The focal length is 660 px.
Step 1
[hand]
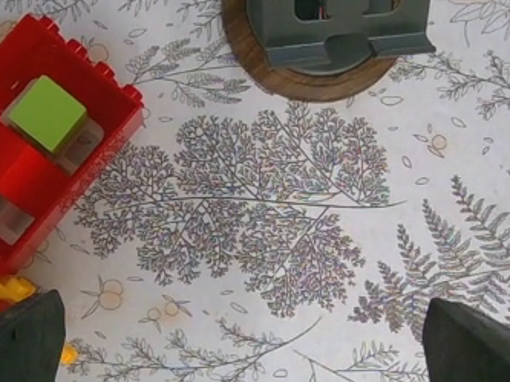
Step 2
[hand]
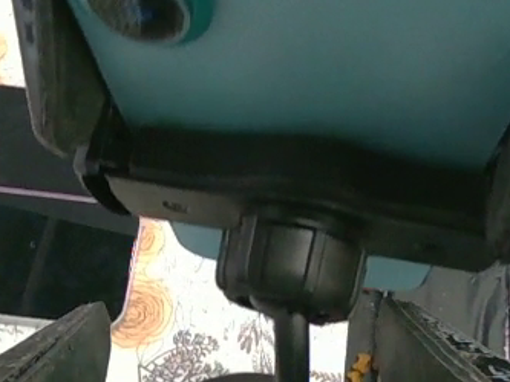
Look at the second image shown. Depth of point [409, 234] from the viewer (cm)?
11.5 cm
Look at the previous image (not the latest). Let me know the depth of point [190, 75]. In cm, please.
32.8 cm
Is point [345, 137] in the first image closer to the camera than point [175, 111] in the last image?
No
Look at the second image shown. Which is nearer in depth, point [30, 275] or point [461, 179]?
Point [461, 179]
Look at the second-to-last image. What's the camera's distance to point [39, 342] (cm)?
13.5 cm
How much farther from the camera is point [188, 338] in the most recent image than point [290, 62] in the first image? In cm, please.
4.7 cm
